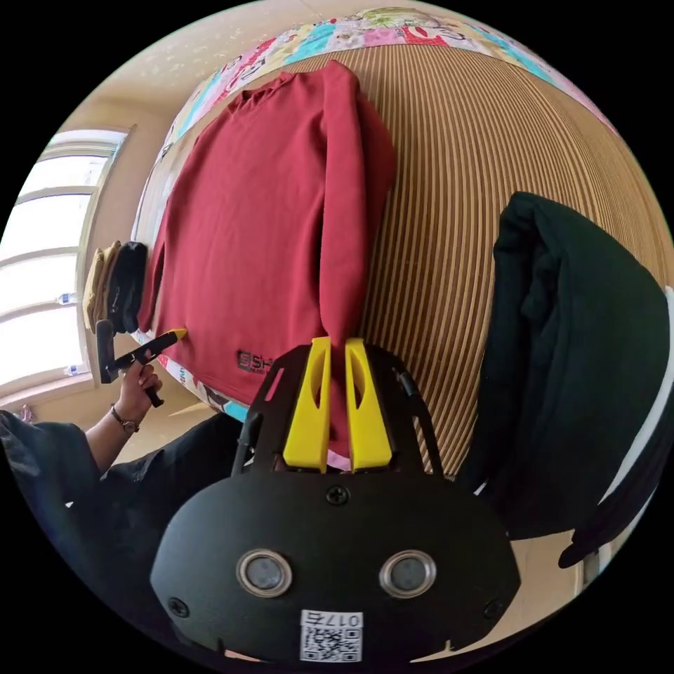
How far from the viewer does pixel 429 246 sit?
0.145m

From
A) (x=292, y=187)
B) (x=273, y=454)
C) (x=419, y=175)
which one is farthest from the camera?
(x=292, y=187)

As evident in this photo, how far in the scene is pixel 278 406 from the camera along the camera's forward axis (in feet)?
0.248

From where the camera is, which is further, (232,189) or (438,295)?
(232,189)

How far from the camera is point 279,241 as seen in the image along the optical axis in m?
0.202

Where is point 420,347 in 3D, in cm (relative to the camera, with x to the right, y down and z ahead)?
(7.2, 0.4, 15.9)

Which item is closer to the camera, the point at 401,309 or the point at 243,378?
the point at 401,309

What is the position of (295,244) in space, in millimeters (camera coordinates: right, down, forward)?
(-46, -106, 195)

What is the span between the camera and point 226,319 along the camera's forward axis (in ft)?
0.802

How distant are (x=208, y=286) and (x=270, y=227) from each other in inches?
5.41

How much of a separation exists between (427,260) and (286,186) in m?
0.187

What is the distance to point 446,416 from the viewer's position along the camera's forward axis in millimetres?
155

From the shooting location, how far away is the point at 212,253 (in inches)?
9.78

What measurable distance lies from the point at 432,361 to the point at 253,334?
200 millimetres

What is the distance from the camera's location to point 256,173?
0.664ft

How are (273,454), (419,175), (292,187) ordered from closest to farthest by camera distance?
(273,454) → (419,175) → (292,187)

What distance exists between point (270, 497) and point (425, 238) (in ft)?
0.632

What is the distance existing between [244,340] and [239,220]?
0.170 meters

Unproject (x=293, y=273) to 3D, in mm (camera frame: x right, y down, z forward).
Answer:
(-46, -74, 199)

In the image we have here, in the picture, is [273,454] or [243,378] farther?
[243,378]

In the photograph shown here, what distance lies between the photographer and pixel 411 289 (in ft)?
0.518

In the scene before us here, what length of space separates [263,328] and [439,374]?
7.59 inches

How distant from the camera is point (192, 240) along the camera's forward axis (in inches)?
10.61
